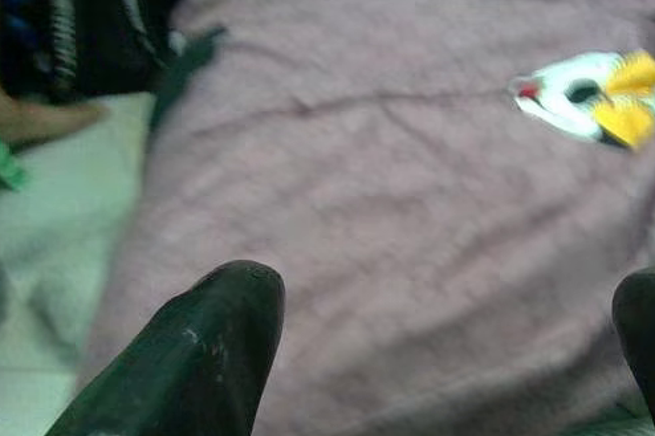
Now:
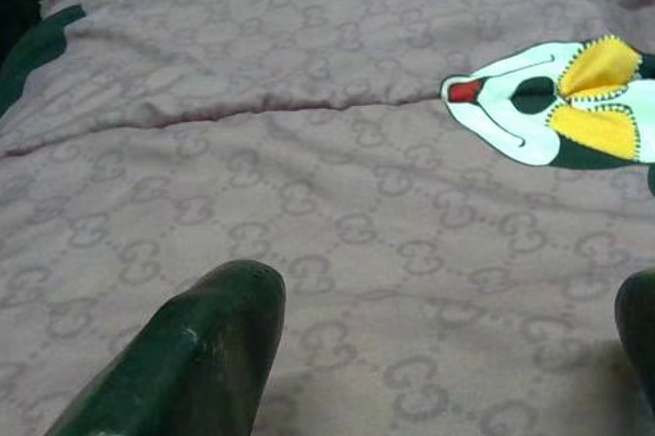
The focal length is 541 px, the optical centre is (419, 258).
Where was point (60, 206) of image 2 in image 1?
[244, 166]
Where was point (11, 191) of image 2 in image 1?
[206, 157]
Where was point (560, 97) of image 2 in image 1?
[601, 95]
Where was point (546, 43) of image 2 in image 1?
[592, 52]
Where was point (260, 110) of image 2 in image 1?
[375, 101]
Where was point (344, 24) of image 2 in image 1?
[430, 37]
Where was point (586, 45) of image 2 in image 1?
[623, 55]
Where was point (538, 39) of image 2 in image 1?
[586, 48]
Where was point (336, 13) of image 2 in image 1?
[423, 28]
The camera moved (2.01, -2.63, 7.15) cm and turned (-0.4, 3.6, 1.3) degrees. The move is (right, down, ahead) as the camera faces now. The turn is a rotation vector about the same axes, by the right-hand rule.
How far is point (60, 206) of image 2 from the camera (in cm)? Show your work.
In image 1: (244, 166)
Lens distortion: small
With the camera's turn undone = (244, 166) rotated by (0.4, -3.6, -1.3) degrees = (203, 164)
Parallax in x = 203 - 60 = 143 px
Pixels from centre = 203 - 419 = -216 px
Depth = (focal length * move right - pixels from centre * move ahead) / parallax = (541 * 2.01 - (-216) * 7.15) / 143 = (1087.41 - (-1544.4)) / 143 = 2631.81 / 143 = 18.4 cm
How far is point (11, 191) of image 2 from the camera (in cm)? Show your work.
In image 1: (206, 157)
Lens distortion: small
With the camera's turn undone = (206, 157) rotated by (0.4, -3.6, -1.3) degrees = (163, 156)
Parallax in x = 163 - 11 = 152 px
Pixels from centre = 163 - 419 = -256 px
Depth = (focal length * move right - pixels from centre * move ahead) / parallax = (541 * 2.01 - (-256) * 7.15) / 152 = (1087.41 - (-1830.4)) / 152 = 2917.81 / 152 = 19.2 cm
